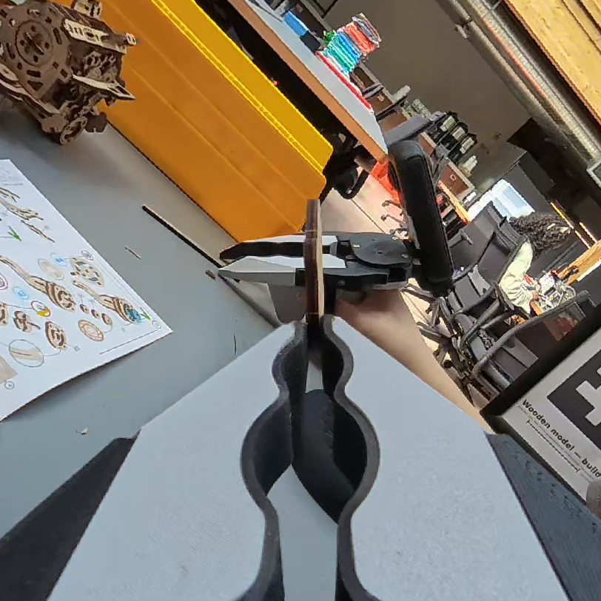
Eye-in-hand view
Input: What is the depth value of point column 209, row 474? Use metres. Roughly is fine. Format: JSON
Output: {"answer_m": 0.09}
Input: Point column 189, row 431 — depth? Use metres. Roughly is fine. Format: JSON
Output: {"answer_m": 0.10}
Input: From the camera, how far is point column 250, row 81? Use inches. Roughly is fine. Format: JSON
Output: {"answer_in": 28}
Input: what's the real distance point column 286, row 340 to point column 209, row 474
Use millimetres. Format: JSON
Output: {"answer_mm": 40}
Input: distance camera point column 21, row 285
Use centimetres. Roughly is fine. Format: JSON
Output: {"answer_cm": 29}
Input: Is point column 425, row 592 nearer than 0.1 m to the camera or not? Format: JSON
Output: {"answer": true}
